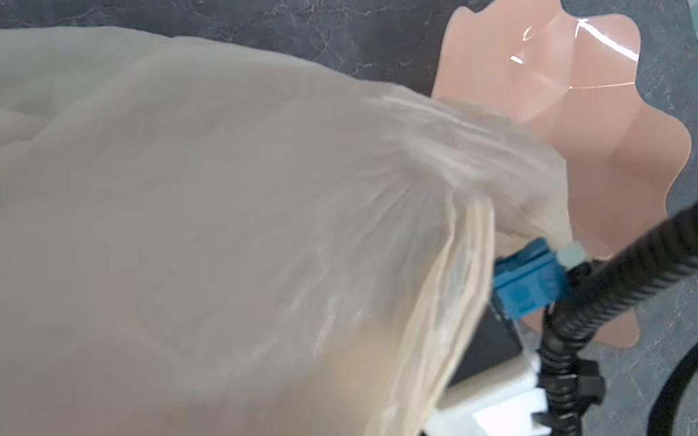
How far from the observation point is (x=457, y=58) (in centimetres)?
32.3

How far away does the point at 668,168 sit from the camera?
39.5 centimetres

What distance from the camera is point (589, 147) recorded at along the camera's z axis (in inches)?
16.26

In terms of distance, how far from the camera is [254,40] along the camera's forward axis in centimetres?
32.1

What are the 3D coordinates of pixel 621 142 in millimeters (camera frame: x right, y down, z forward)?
(232, -57, 410)

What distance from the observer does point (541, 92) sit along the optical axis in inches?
15.90

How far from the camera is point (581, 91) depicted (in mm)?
409

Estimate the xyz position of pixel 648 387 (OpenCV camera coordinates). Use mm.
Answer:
(275, 148, 414)

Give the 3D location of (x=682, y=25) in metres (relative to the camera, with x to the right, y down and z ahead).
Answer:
(0.380, -0.200, 0.566)

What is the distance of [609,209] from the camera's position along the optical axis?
0.401 meters

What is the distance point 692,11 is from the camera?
0.585m

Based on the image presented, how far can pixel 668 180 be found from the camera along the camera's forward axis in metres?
0.394
